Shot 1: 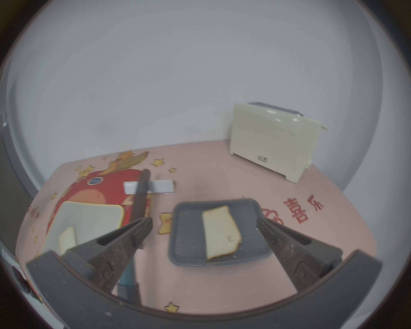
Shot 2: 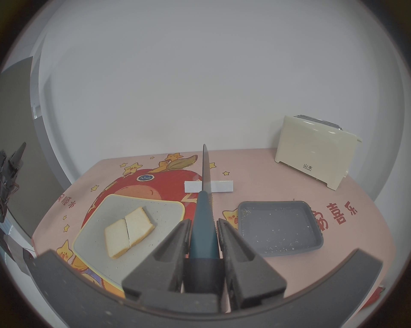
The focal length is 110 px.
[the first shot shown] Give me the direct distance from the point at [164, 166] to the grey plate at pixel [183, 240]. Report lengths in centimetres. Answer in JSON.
{"estimate_cm": 21.6}

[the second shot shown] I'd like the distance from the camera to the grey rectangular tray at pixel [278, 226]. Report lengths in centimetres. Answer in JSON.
{"estimate_cm": 16.9}

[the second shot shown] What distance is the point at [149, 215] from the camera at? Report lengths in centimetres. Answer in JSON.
{"estimate_cm": 21.7}

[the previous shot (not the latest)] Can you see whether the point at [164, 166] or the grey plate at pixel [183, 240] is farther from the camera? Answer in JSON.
{"estimate": "point at [164, 166]"}

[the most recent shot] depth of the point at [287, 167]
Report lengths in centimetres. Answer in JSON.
{"estimate_cm": 31.5}

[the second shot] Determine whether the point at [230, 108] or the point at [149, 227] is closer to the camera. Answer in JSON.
{"estimate": "point at [149, 227]"}

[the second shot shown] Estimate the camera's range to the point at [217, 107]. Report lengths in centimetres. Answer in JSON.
{"estimate_cm": 37.6}

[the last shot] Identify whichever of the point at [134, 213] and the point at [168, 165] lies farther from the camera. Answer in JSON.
{"estimate": "point at [168, 165]"}

